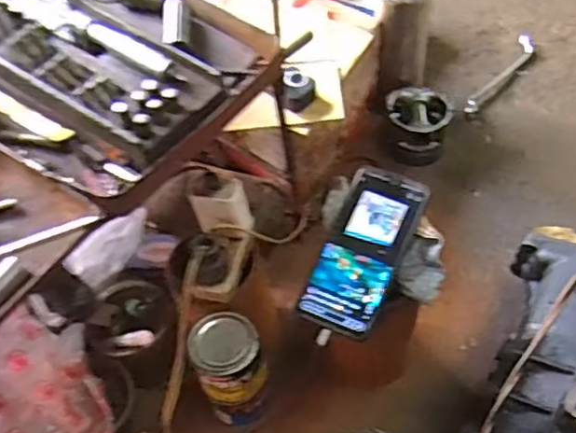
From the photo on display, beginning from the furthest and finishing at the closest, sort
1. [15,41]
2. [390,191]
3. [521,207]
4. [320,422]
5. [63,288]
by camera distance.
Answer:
[521,207] > [320,422] > [390,191] > [15,41] > [63,288]

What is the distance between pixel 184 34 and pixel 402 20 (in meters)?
0.411

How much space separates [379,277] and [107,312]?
1.106 feet

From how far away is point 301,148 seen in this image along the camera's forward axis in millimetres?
891

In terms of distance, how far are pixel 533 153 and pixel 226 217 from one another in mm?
554

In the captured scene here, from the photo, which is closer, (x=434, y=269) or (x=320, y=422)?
(x=434, y=269)

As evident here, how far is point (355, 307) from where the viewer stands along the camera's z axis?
59.9 cm

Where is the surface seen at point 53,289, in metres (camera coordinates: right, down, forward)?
(-0.168, 0.055, 0.494)

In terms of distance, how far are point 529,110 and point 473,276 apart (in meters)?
0.342

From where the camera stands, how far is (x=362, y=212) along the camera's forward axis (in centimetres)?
63.2

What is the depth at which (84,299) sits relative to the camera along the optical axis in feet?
1.700

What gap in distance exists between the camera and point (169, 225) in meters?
0.901

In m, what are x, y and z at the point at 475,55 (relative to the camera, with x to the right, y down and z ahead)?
(0.322, -0.274, 1.096)

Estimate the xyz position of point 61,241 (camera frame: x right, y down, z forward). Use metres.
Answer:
(-0.150, 0.018, 0.461)

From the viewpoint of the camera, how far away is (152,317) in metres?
0.725

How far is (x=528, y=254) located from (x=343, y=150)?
32.9 centimetres

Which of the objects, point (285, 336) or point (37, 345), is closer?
point (37, 345)

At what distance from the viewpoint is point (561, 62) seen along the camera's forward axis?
3.530 ft

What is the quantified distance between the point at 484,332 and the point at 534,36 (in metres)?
0.613

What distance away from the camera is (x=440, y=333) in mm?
788

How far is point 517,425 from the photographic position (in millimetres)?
589

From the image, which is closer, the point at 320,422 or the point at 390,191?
the point at 390,191

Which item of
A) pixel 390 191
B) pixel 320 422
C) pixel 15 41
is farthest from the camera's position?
pixel 320 422
